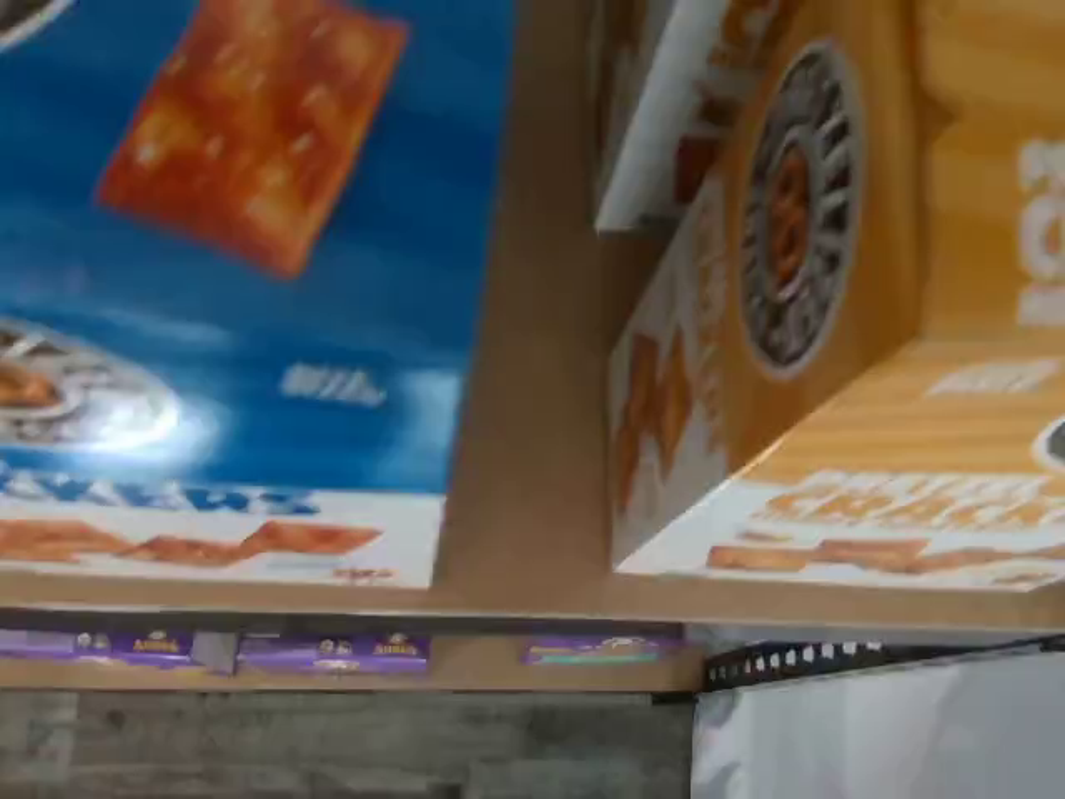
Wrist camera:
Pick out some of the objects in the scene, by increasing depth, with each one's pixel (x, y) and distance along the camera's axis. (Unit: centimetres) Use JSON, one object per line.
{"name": "blue cracker box", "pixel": [243, 242], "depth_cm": 11.7}
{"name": "yellow cracker box", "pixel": [992, 72], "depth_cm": 13.2}
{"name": "white and brown box", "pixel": [844, 363], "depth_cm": 15.0}
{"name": "yellow cracker box", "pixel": [792, 272], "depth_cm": 17.2}
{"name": "yellow cracker box", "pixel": [942, 465], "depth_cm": 18.9}
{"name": "white and brown box", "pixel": [671, 80], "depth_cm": 27.7}
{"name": "purple box", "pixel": [160, 648], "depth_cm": 73.6}
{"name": "purple box", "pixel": [370, 653], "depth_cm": 75.2}
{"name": "purple box", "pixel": [543, 650], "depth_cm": 84.8}

